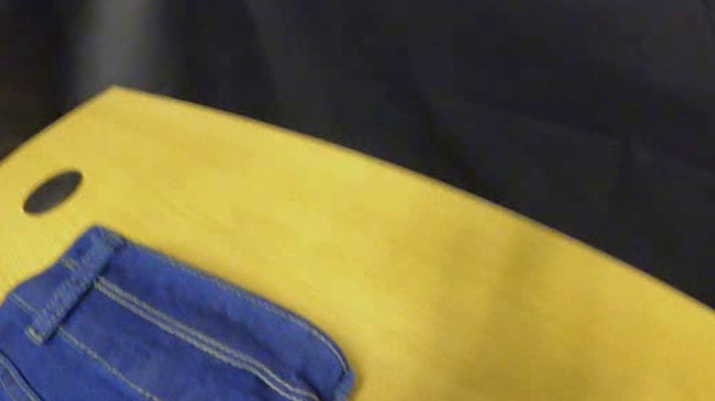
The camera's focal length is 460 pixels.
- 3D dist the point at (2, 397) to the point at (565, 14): 58.3cm
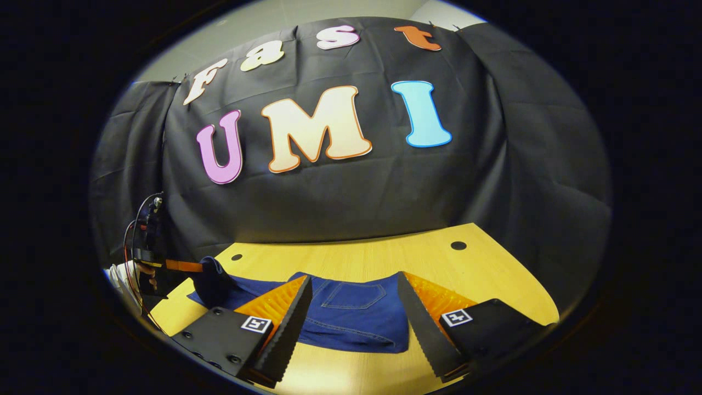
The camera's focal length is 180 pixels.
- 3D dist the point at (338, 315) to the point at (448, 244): 42.8cm
